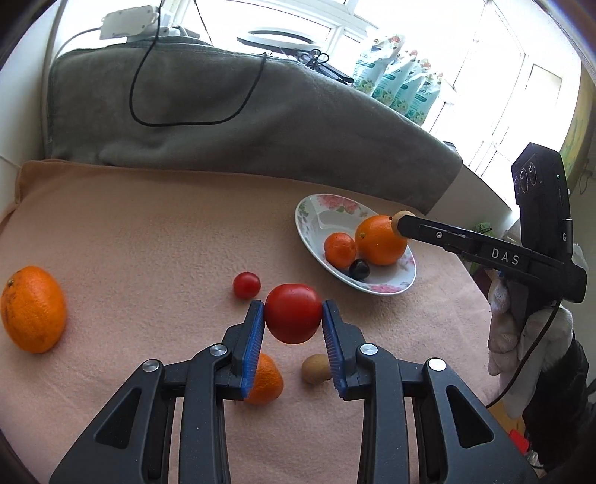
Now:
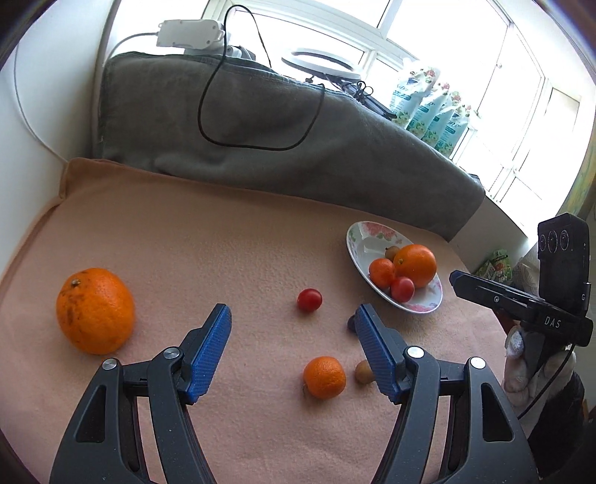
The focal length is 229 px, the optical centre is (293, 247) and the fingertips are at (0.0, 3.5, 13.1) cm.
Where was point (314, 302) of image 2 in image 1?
[250, 288]
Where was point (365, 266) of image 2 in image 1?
[320, 243]
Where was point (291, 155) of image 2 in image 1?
[231, 128]
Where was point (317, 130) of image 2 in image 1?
[257, 98]
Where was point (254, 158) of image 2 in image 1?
[192, 136]
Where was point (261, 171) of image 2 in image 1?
[200, 148]
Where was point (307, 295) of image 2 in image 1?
[242, 279]
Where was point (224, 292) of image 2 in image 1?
[153, 282]
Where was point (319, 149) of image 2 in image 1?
[261, 118]
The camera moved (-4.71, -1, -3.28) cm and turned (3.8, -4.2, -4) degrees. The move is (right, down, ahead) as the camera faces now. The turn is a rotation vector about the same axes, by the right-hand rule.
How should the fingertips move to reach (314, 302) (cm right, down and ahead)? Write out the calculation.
Same point in image 1: (250, 288)
Lens distortion: small
With the camera's turn undone = (250, 288) rotated by (-3.8, 4.2, 4) degrees = (263, 301)
Parallax in x = 263 − 314 = -51 px
Pixels from centre = 263 − 293 = -30 px
Depth = (focal length × move right − pixels from centre × move ahead) / parallax = (229 × (-4.71) − (-30) × (-3.28)) / (-51) = (-1078.59 − 98.4) / (-51) = -1176.99 / (-51) = 23.1 cm
Right of the camera ≈ 2.1 cm
Down from the camera ≈ 5.7 cm
Offset = (right, down, depth) − fingertips = (2.1, 5.7, 23.1) − (0.0, 3.5, 13.1) = (2.1, 2.2, 10.0) cm
Between the fingers? no
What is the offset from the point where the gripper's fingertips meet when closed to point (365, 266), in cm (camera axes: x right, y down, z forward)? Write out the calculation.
Same point in image 1: (320, 243)
Lens distortion: too large to triangulate
Depth ≈ 31.0 cm
Right of the camera ≈ 10.1 cm
Down from the camera ≈ 2.7 cm
Offset = (right, down, depth) − fingertips = (10.1, 2.7, 31.0) − (0.0, 3.5, 13.1) = (10.1, -0.8, 17.9) cm
Between the fingers? no
